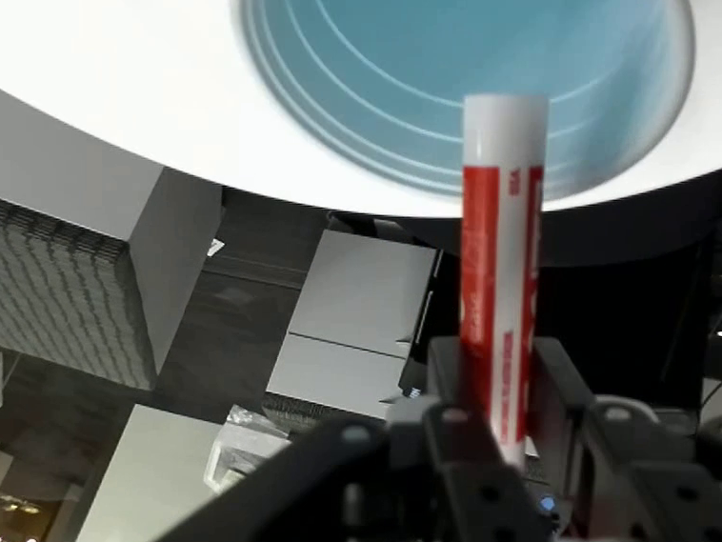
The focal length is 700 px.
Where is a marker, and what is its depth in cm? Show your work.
Pixel: (501, 239)
Edge pixels: (461, 279), (537, 281)
Size in the image = √((537 - 461)² + (281 - 279)²) = 76 px
True size ≈ 1.6 cm
Distance from the camera = focal length × true size / size in the image = 700 × 1.6 / 76 = 14.7 cm
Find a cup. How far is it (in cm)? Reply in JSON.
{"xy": [437, 30], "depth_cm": 18.2}
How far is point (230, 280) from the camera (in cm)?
247.4
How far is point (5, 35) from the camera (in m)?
0.38
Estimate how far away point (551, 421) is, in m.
0.14
